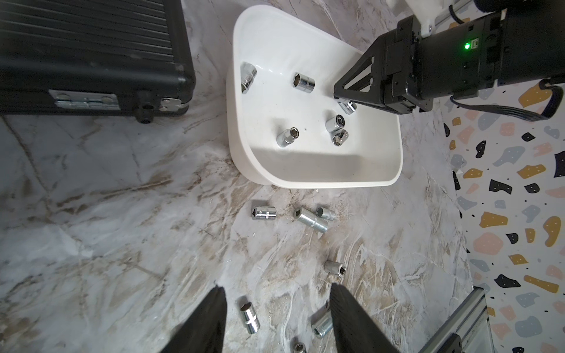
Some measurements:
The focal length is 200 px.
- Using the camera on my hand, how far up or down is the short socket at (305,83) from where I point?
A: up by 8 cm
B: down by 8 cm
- A
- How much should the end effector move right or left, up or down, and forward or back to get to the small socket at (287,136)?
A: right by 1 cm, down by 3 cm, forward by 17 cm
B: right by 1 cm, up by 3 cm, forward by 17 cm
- B
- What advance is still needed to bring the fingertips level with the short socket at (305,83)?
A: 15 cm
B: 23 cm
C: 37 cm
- B
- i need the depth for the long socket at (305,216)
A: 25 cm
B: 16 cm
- A
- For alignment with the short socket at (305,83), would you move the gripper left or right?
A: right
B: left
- A
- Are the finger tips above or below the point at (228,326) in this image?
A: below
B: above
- B
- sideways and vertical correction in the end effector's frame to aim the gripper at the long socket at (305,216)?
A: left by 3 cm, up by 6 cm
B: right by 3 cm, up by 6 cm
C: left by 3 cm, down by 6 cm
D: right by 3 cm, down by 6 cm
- D
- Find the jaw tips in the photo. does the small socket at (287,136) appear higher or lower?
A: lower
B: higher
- B
